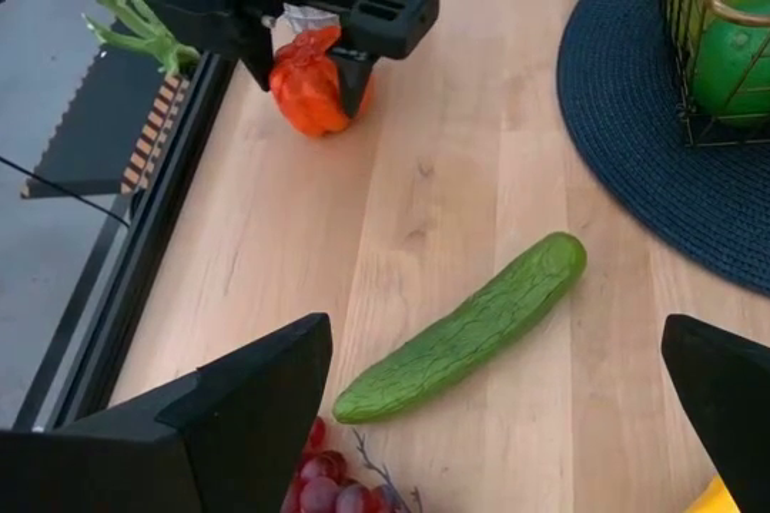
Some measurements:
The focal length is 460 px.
does the fruit at (730, 42) fall within 540 mm of gripper tips
(Y/N)
=> Y
To get my fingers lined up with the cucumber at (505, 308), which way and how far do I move sideways, in mm? A rough figure will do.
=> 17 right
What is the remaining forward travel for the fingers to reach the cucumber at (505, 308), in mm? A rough figure will do. Digits only.
=> 126
